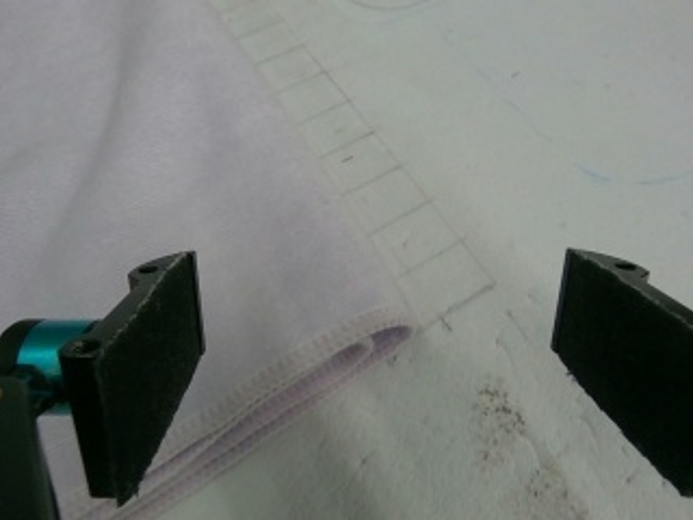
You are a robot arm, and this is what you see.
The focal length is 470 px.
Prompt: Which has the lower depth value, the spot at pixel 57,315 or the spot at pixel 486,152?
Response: the spot at pixel 57,315

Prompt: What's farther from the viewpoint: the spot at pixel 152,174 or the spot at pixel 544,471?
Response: the spot at pixel 152,174

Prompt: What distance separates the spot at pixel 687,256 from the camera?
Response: roughly 177 millimeters

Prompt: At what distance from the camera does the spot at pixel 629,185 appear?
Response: roughly 189 millimeters

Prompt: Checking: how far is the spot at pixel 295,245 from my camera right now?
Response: roughly 168 millimeters

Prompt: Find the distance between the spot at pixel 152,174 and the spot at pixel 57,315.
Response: roughly 61 millimeters

